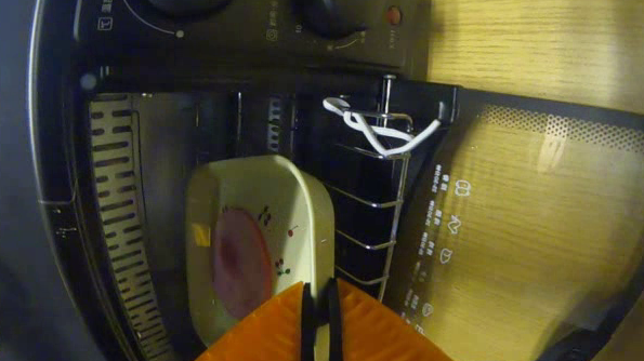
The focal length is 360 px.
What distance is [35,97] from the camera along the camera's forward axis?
0.076 meters

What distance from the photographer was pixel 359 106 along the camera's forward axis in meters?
0.164

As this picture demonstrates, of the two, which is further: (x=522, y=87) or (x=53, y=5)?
(x=522, y=87)

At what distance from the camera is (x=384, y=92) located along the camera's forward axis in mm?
162

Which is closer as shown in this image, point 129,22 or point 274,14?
point 129,22

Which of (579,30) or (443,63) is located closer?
(579,30)

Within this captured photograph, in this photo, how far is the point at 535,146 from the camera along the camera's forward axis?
0.398ft

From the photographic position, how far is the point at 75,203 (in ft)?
0.320

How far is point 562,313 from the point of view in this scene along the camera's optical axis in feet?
0.421

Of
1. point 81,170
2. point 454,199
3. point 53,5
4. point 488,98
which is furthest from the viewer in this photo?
point 454,199

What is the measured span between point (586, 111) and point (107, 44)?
0.536 feet

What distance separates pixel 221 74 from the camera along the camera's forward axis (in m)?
0.116

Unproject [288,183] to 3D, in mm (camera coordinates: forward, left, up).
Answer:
(164, 16, -2)

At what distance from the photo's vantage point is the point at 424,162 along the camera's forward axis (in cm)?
14.9

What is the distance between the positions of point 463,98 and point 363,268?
10.6 cm

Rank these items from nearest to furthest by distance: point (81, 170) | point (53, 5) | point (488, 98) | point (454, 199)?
point (53, 5) → point (81, 170) → point (488, 98) → point (454, 199)

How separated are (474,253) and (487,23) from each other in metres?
0.132

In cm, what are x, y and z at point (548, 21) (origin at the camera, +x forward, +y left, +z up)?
(11.9, -10.6, 8.0)

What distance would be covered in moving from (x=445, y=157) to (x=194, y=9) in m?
0.126

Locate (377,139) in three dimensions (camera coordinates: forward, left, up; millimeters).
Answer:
(143, -23, 19)

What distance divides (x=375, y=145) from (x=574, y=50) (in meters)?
0.106

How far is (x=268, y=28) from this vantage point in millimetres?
116

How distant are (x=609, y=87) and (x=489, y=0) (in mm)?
78
